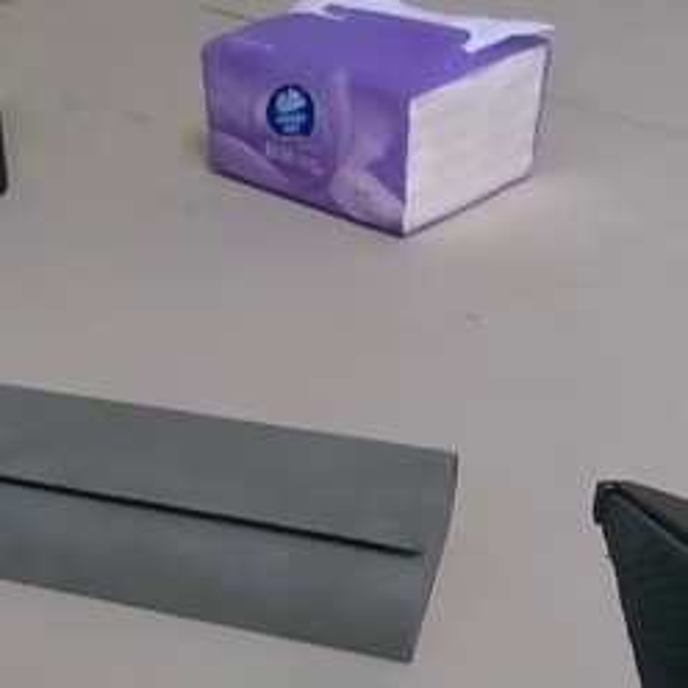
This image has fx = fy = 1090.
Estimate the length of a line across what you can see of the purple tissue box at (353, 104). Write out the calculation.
Actual span: about 15.0 cm
Edge pixels: (204, 73), (533, 142)
Span in pixels = sqrt((533 - 204)^2 + (142 - 73)^2) = 336 px
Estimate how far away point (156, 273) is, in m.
0.446
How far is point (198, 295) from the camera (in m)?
0.428
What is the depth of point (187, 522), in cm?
27.9
